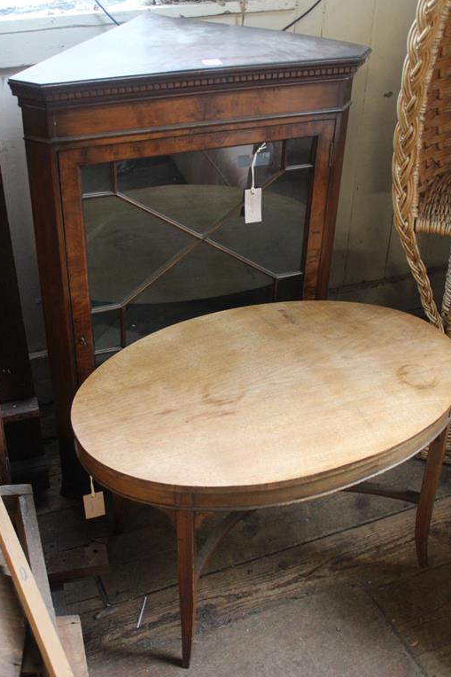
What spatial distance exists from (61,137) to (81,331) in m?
0.38

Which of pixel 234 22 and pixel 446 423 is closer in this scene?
pixel 446 423

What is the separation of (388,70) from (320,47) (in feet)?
1.89

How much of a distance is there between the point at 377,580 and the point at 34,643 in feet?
2.50

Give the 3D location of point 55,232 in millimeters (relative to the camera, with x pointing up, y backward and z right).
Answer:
(188, -1259, -303)

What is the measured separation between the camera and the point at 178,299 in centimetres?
146

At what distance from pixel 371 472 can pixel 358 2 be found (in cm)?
124

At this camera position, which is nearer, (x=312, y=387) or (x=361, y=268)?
(x=312, y=387)

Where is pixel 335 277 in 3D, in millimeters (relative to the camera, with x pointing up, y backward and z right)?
(180, -2103, 326)

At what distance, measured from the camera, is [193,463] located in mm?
1049

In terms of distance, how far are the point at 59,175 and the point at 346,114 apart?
59 centimetres

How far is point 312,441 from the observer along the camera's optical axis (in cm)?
109

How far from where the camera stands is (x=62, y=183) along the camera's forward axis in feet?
4.00

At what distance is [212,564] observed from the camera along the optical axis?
1.49 metres

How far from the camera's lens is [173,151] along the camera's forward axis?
1.28m

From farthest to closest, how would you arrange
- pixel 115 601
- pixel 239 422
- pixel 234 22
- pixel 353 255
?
pixel 353 255, pixel 234 22, pixel 115 601, pixel 239 422

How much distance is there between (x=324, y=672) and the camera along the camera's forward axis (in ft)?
4.22

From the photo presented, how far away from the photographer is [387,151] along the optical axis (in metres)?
1.98

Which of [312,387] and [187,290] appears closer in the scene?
[312,387]

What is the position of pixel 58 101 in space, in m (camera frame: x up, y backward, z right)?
(0.38, -1.14, -0.27)

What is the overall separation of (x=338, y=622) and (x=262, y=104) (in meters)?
1.00

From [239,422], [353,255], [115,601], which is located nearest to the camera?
[239,422]

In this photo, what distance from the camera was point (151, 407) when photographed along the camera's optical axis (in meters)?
1.16
